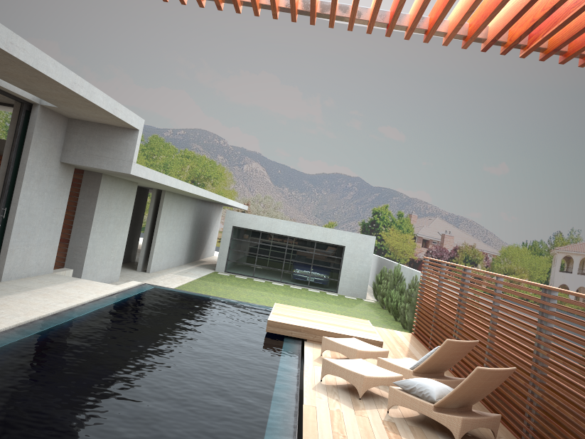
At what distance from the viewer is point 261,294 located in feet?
74.0

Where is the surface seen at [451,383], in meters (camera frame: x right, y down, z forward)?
(2.09, 2.15, 8.57)

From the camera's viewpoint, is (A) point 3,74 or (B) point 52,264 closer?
(A) point 3,74

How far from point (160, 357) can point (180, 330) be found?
195 centimetres

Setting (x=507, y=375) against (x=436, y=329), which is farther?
(x=436, y=329)

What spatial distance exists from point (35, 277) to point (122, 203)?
17.4 ft

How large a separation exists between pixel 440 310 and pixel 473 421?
19.0ft

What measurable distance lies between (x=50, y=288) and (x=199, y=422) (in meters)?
6.70

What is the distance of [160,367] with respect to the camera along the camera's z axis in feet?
24.7

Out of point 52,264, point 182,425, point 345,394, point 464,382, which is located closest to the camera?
point 182,425

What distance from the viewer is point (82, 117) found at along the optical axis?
1224 cm

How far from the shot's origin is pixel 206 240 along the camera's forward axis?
112 ft

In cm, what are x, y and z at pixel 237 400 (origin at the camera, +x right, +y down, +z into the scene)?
(-59, 189, 679)

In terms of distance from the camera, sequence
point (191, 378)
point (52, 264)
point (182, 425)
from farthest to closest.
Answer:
point (52, 264) → point (191, 378) → point (182, 425)

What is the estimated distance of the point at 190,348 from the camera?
29.0 ft

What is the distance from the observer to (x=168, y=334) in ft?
31.2

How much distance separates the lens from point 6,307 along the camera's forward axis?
9.23 meters

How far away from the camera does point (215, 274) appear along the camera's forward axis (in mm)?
26704

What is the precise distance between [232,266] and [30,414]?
76.1ft

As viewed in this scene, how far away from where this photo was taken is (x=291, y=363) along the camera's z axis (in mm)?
9067

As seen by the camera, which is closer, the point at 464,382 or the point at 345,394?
the point at 464,382

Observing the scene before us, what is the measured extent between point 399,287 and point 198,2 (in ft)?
62.9

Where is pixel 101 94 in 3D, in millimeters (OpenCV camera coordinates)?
(-3158, -2048, 10153)
